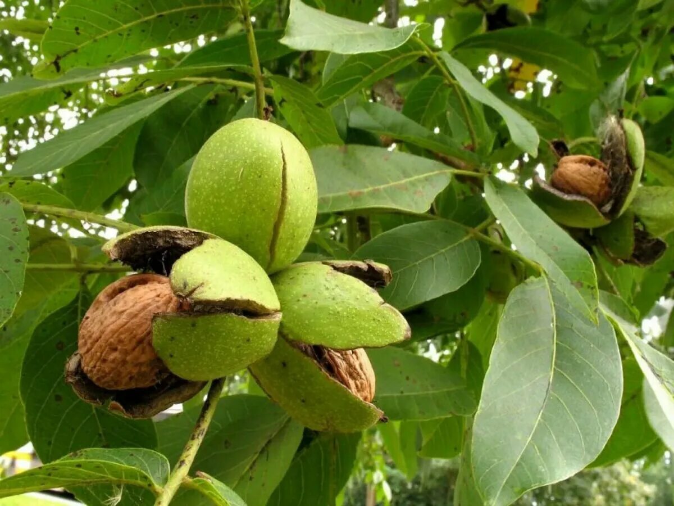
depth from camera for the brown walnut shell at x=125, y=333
Around 334 millimeters.

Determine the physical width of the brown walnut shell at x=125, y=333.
Around 33 millimeters.

